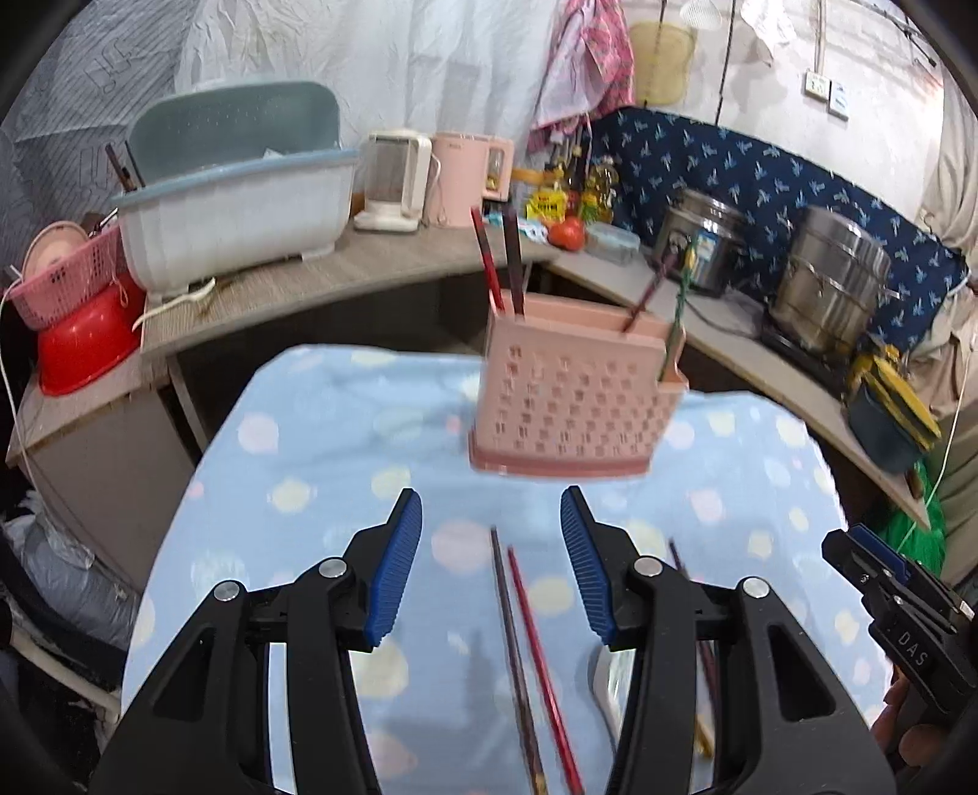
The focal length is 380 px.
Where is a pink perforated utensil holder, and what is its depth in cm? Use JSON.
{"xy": [571, 391], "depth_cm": 29.3}
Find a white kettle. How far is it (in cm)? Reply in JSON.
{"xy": [391, 181], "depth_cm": 71.3}
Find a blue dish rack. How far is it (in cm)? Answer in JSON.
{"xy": [239, 202], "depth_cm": 38.3}
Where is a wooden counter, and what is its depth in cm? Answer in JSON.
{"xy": [305, 287], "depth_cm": 46.9}
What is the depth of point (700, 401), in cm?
45.4
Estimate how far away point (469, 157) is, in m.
0.721
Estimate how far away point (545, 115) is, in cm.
97.2
